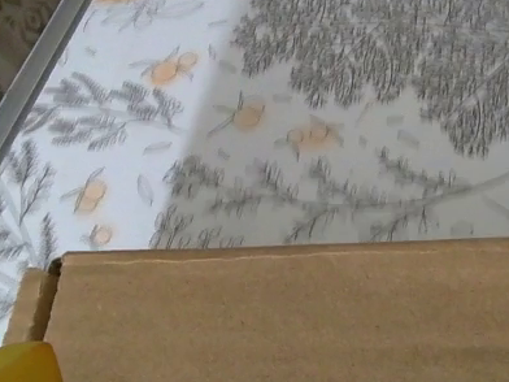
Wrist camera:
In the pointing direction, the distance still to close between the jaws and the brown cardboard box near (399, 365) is 0.6 cm.
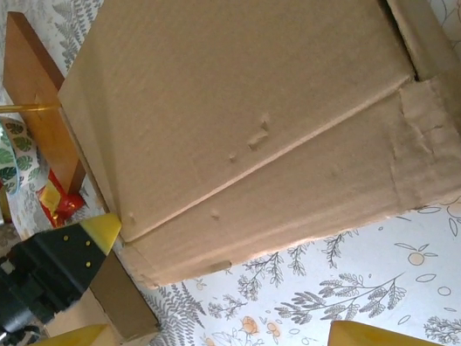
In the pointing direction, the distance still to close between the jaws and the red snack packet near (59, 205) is 36.8 cm.
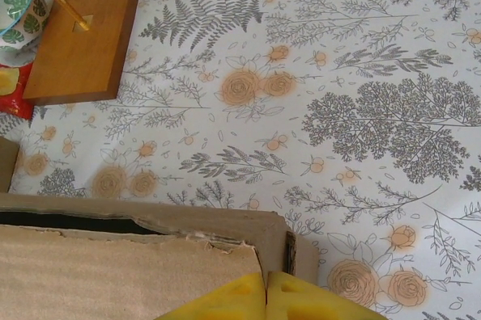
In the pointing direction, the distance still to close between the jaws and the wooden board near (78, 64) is 32.7 cm.
